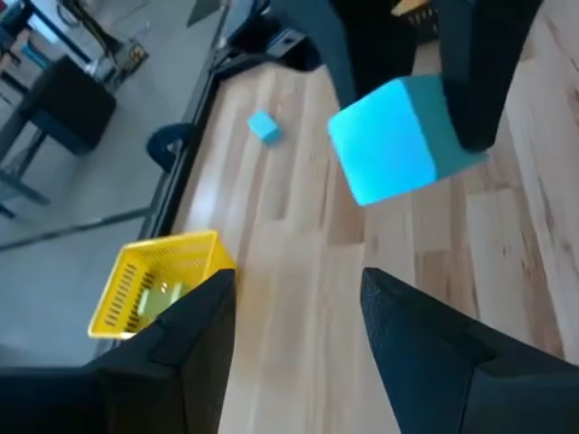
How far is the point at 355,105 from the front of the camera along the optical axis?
0.115 metres

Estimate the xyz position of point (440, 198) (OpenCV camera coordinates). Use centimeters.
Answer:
(13.5, -1.7, 35.7)

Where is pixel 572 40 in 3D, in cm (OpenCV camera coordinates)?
(26.5, -16.6, 38.0)

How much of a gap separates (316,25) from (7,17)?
4687 mm

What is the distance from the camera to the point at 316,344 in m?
0.338

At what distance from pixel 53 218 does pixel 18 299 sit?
0.764 m

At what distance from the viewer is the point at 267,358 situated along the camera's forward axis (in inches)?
13.93

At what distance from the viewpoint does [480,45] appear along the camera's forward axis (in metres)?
0.105

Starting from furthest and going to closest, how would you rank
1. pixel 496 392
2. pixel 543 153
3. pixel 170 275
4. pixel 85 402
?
pixel 170 275 → pixel 543 153 → pixel 496 392 → pixel 85 402

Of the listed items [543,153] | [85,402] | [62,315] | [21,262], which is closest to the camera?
[85,402]

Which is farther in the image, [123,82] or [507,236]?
[123,82]

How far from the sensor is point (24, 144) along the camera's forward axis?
3.816 m

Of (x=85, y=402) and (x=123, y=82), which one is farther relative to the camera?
(x=123, y=82)

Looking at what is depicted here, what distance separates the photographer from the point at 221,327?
8.1cm

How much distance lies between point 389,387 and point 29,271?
136.91 inches

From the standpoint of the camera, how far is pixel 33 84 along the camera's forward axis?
3438mm

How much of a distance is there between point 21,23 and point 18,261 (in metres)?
2.316

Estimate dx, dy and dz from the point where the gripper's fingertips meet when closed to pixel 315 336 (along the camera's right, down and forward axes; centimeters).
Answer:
(1.8, 8.5, 23.3)

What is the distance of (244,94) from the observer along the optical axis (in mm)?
646

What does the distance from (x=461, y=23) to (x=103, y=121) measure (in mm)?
4220

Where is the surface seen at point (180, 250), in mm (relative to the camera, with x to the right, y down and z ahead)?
(-125, 38, 438)

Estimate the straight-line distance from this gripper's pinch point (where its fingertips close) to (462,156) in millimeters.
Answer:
58

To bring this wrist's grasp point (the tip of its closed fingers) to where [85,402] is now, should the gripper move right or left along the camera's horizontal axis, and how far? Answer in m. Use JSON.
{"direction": "left", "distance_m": 0.023}

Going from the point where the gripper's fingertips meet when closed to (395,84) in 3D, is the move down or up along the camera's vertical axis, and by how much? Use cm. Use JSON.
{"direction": "up", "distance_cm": 5.5}

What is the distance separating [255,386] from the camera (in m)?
0.345

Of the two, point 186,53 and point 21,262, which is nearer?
point 21,262

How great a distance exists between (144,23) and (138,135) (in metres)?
2.584
